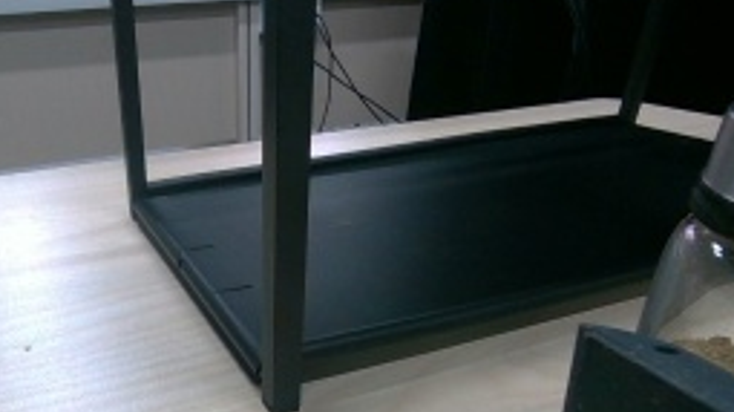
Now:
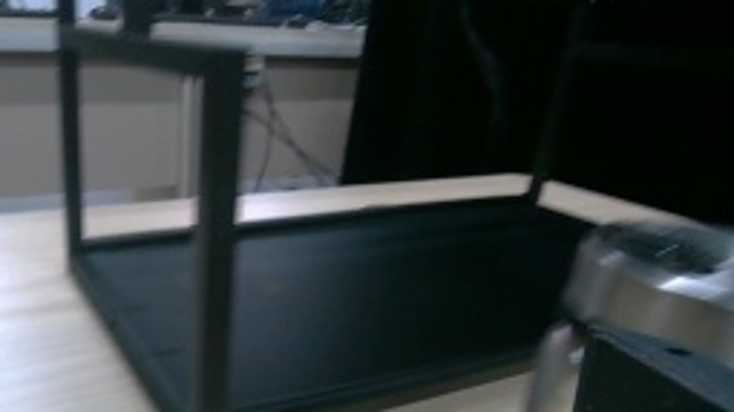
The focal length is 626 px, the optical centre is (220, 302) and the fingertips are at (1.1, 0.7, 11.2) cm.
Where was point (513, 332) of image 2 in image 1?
[613, 256]
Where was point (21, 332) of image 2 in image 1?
[87, 277]
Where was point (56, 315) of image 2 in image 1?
[120, 259]
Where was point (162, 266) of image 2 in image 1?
[229, 205]
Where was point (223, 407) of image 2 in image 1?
[297, 341]
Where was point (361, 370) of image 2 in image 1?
[446, 298]
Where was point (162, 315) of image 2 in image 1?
[230, 253]
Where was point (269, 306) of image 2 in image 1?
[343, 240]
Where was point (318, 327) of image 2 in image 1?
[392, 260]
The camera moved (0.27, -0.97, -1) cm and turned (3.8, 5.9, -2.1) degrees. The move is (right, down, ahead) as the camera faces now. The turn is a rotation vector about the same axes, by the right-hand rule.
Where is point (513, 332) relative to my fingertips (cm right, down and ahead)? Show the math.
Same point in image 1: (613, 256)
Lens distortion: small
Corrected for the turn = (613, 256) rotated by (-3.8, -5.9, 2.1) degrees = (528, 311)
Shift in y = 311 - 332 = -21 px
Pixels from centre = 311 - 302 = 9 px
Depth = (focal length × move down - pixels from centre × move ahead) / shift = (626 × (-0.97) - 9 × (-1)) / (-21) = (-607.22 - (-9)) / (-21) = -598.22 / (-21) = 28.5 cm
Right of the camera = (x - centre x) × depth / focal length = (513 - 220) × 28.5 / 626 = 13.3 cm
Down from the camera = (y - centre y) × depth / focal length = (332 - 302) × 28.5 / 626 = 1.4 cm
From the fingertips = (right, down, depth) - fingertips = (13.3, 1.4, 28.5) - (1.1, 0.7, 11.2) = (12.2, 0.7, 17.3) cm
Between the fingers? no
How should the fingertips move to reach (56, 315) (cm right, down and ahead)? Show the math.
Same point in image 1: (120, 259)
Lens distortion: small
Corrected for the turn = (120, 259) rotated by (-3.8, -5.9, 2.1) degrees = (54, 295)
Shift in y = 295 - 315 = -20 px
Pixels from centre = 295 - 302 = -7 px
Depth = (focal length × move down - pixels from centre × move ahead) / shift = (626 × (-0.97) - (-7) × (-1)) / (-20) = (-607.22 - 7) / (-20) = -614.22 / (-20) = 30.7 cm
Right of the camera = (x - centre x) × depth / focal length = (56 - 220) × 30.7 / 626 = -8.0 cm
Down from the camera = (y - centre y) × depth / focal length = (315 - 302) × 30.7 / 626 = 0.6 cm
From the fingertips = (right, down, depth) - fingertips = (-8.0, 0.6, 30.7) - (1.1, 0.7, 11.2) = (-9.1, -0.1, 19.5) cm
Between the fingers? no
